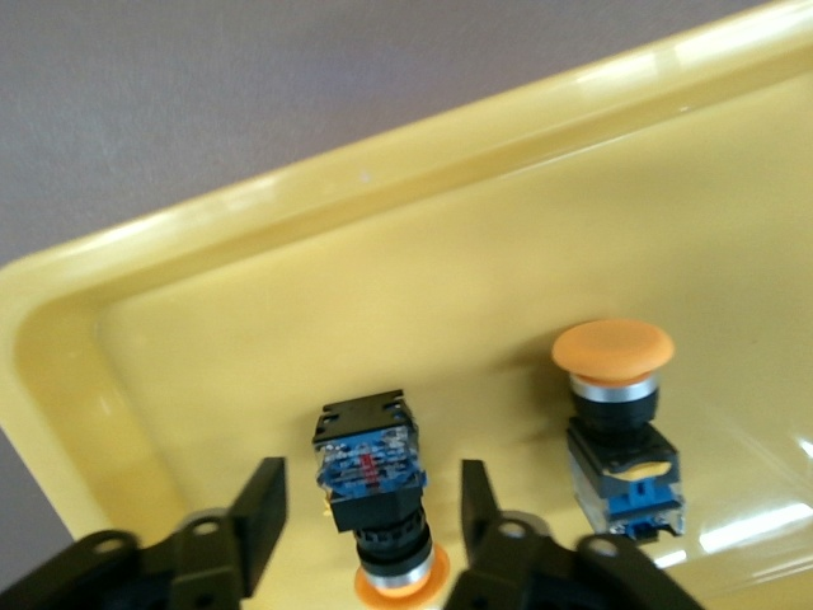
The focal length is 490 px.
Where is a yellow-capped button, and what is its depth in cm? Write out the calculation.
Pixel: (611, 352)
Endpoints: (553, 352), (672, 352)
Apparent size = 672 - 553 = 119 px
True size: about 3.9 cm
Depth = focal length * true size / apparent size = 490 * 3.9 / 119 = 16.1 cm
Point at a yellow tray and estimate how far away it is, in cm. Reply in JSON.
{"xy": [419, 259], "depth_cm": 18.0}
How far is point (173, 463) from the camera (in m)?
0.20
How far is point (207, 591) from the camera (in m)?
0.09
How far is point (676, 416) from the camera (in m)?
0.20
